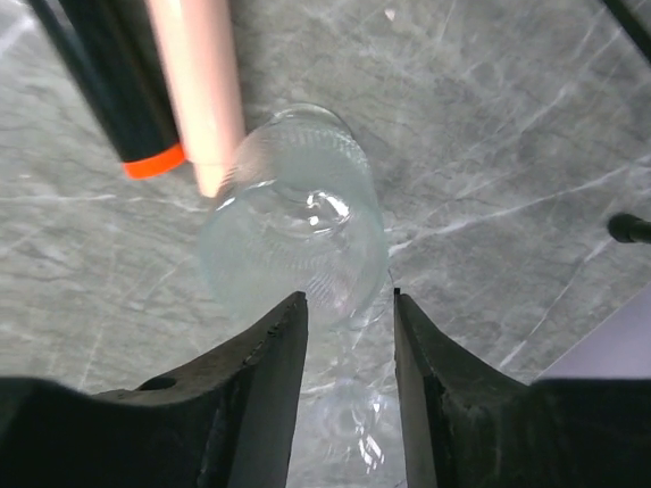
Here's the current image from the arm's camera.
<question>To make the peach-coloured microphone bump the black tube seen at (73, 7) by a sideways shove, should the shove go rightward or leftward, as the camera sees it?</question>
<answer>leftward</answer>
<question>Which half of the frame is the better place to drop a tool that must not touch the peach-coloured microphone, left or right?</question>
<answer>right</answer>
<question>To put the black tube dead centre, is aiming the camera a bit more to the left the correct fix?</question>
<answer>yes</answer>
